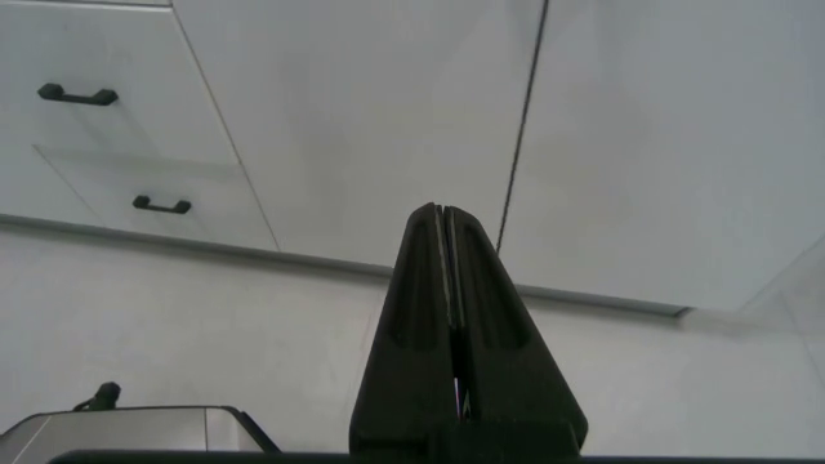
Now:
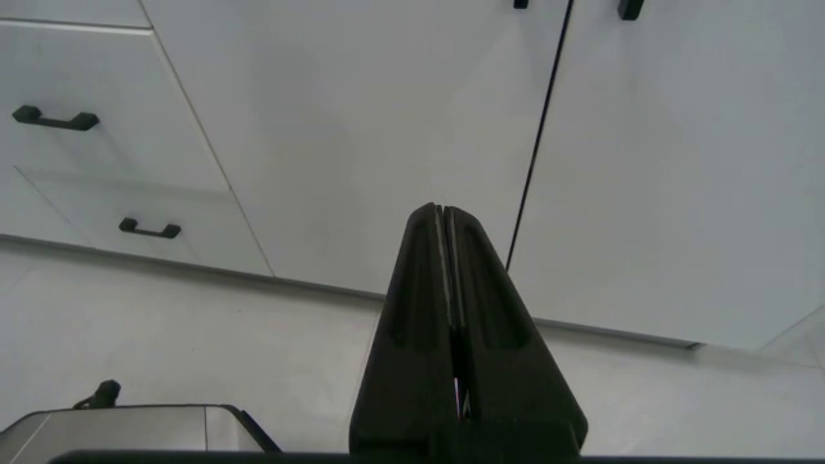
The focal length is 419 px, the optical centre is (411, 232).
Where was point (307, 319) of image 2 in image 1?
[311, 293]
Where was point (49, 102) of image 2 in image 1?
[73, 79]
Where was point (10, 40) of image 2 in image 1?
[39, 19]
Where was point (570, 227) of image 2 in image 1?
[559, 193]
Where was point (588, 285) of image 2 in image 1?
[578, 252]
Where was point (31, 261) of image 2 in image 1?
[44, 242]
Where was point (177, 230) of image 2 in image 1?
[188, 206]
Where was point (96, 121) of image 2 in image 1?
[115, 97]
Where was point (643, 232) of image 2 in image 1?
[627, 196]
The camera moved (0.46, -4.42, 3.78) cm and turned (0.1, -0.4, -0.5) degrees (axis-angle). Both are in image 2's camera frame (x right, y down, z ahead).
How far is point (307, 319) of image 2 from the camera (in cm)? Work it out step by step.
In image 1: (311, 293)
Lens distortion: small
With the camera's turn undone = (311, 293) rotated by (-0.1, 0.4, 0.5) degrees = (314, 293)
Disparity in y = 293 - 319 = -26 px
Pixels from centre = 293 - 232 = 61 px
Depth = (focal length * move down - pixels from centre * move ahead) / disparity = (419 * (-4.42) - 61 * 3.78) / (-26) = (-1851.98 - 230.58) / (-26) = -2082.56 / (-26) = 80.1 cm
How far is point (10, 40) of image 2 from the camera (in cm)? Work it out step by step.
In image 1: (39, 19)
Lens distortion: too large to triangulate
Depth: about 44.9 cm
